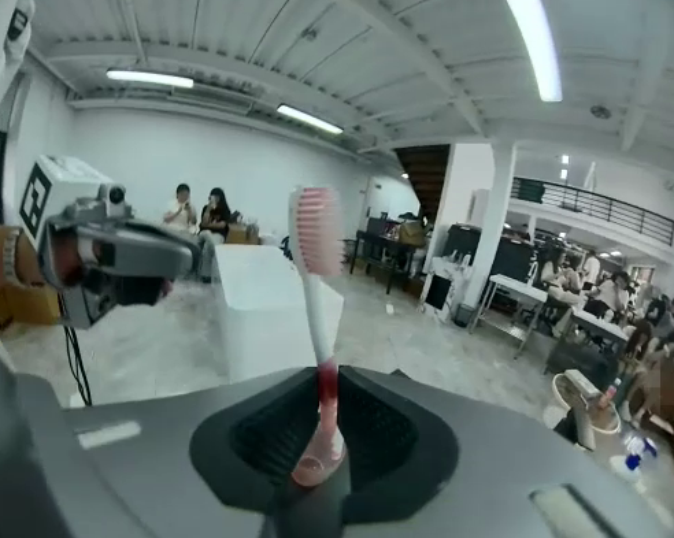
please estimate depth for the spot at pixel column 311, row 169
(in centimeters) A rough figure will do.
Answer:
460
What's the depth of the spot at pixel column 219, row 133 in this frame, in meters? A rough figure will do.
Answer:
3.33
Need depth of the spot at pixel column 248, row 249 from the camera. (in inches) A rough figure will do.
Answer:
87
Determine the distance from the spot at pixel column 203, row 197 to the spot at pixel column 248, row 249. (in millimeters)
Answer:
2456
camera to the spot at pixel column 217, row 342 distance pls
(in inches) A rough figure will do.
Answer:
59
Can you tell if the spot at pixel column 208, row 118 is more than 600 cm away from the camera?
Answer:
No
